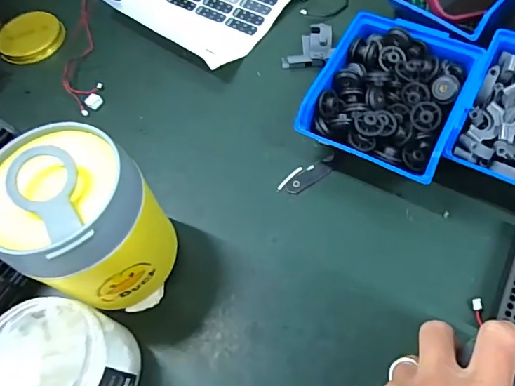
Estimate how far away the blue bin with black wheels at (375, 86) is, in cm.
39.9
